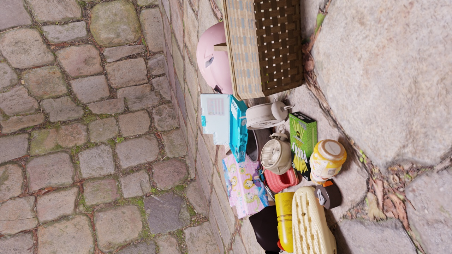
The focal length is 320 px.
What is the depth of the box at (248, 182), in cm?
108.9
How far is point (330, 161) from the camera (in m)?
0.628
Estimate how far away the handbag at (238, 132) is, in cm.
116.4
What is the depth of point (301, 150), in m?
0.761
